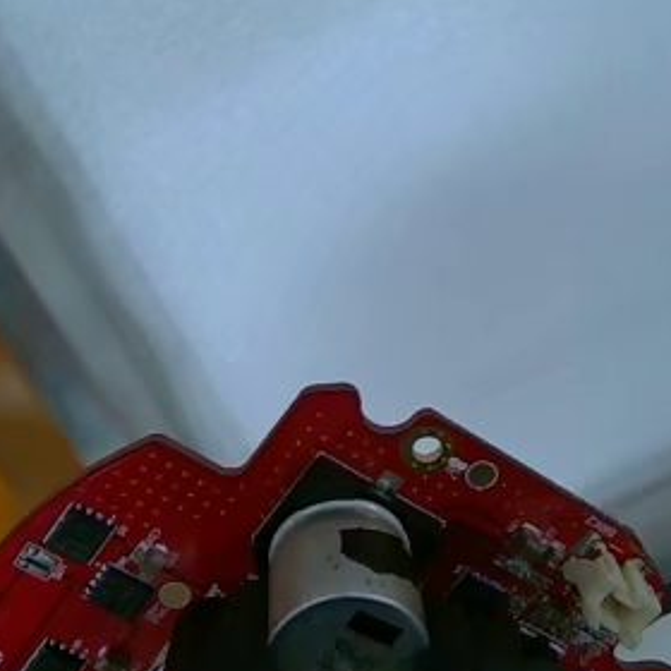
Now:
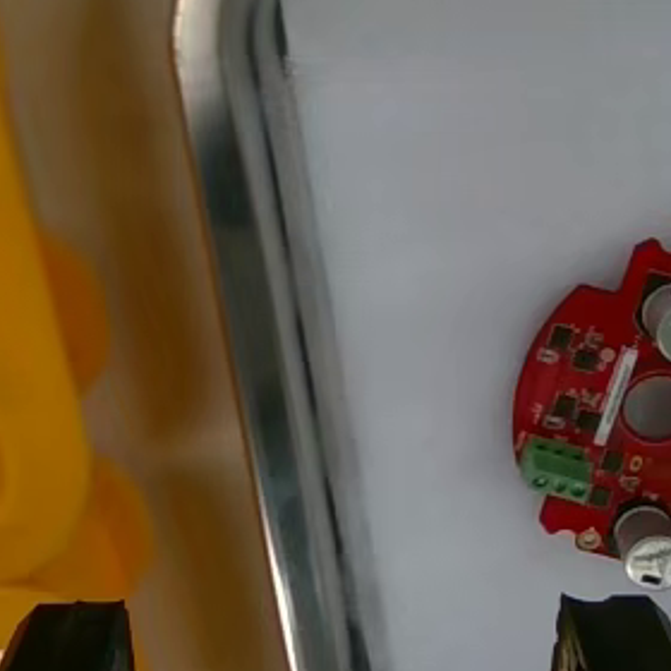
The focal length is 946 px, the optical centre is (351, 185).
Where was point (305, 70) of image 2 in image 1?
out of view
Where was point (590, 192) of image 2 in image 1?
out of view
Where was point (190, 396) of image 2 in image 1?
out of view
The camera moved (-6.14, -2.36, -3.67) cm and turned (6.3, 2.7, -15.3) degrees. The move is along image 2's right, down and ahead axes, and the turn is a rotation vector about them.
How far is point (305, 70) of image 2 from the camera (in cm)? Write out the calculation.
Match in image 1: out of view, so can't triangulate
Depth by eye ≈ 22.3 cm
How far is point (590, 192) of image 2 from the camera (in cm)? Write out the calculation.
Match in image 1: out of view, so can't triangulate
Depth by eye ≈ 23.8 cm
